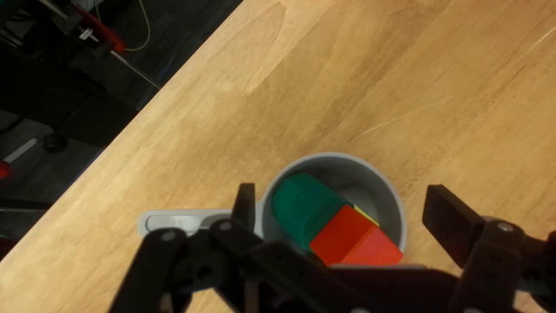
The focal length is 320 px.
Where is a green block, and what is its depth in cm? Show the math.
Position in the image: (307, 202)
Opposite edges: (283, 228), (325, 185)
Apparent size = √((325 - 283)² + (228 - 185)²) = 60 px
Real size ≈ 3.6 cm
Distance from the camera = focal length · real size / apparent size = 320 · 3.6 / 60 = 19.2 cm
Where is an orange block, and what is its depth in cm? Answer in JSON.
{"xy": [350, 241], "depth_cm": 15.8}
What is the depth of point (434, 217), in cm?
15.1
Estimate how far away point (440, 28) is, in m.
0.259
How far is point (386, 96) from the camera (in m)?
0.256
